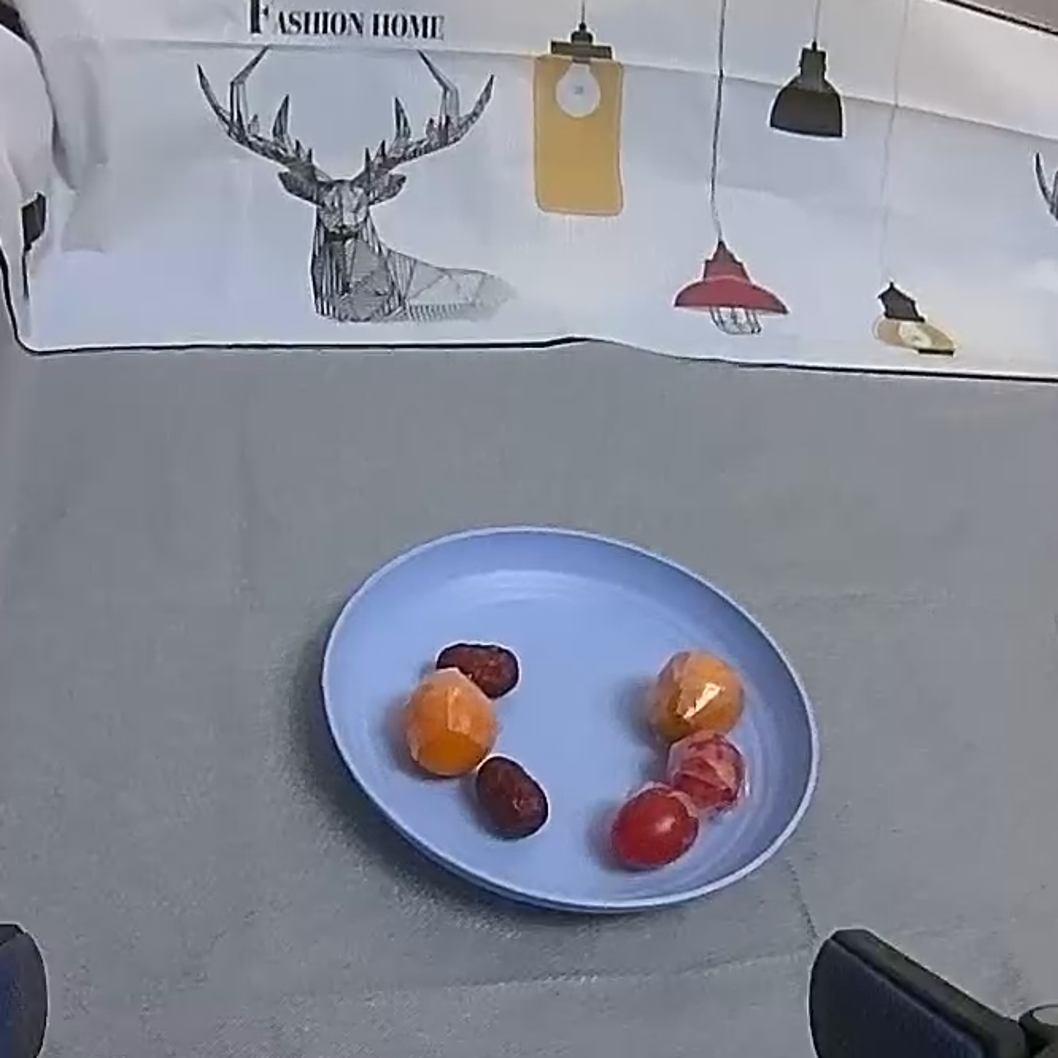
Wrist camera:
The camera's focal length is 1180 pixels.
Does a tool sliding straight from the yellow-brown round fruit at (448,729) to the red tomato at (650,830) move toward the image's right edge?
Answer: yes
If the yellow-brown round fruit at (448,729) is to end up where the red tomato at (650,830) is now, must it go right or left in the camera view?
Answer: right
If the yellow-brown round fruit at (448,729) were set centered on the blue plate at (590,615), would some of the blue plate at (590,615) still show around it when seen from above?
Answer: yes
